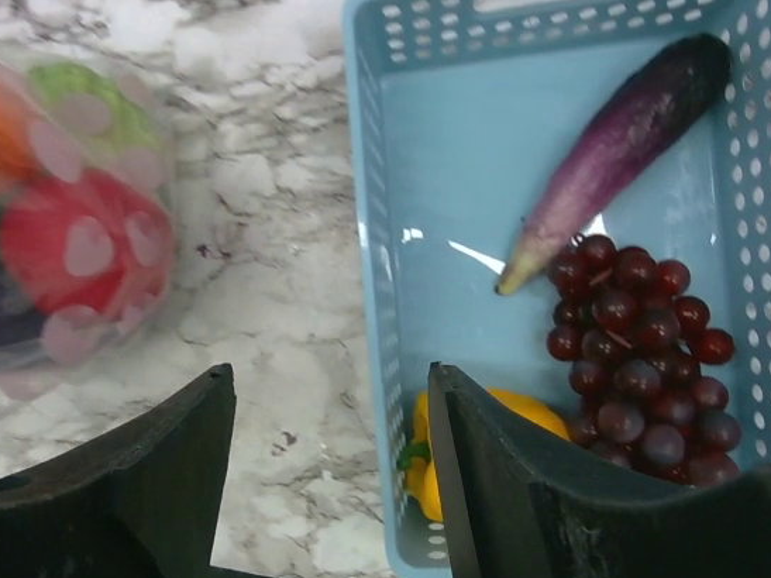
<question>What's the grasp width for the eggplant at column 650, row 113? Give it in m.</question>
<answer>0.037 m</answer>
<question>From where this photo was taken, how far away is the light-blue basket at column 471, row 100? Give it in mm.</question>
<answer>336 mm</answer>
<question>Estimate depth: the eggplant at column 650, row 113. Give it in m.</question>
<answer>0.282 m</answer>
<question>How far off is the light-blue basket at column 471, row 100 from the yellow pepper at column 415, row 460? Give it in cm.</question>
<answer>21.5 cm</answer>
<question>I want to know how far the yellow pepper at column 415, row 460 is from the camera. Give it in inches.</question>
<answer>11.3 in</answer>
